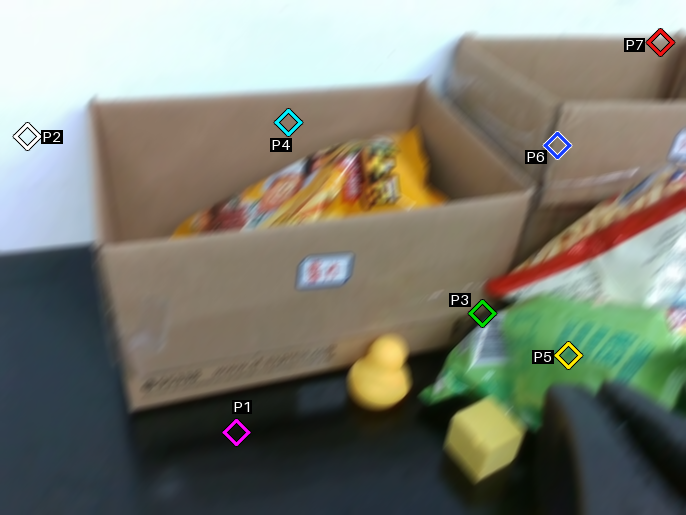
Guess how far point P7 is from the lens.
697 millimetres
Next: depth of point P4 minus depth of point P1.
141 millimetres
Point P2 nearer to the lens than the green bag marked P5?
no
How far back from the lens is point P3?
554 millimetres
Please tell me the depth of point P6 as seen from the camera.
504 millimetres
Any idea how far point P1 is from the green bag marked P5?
240 millimetres
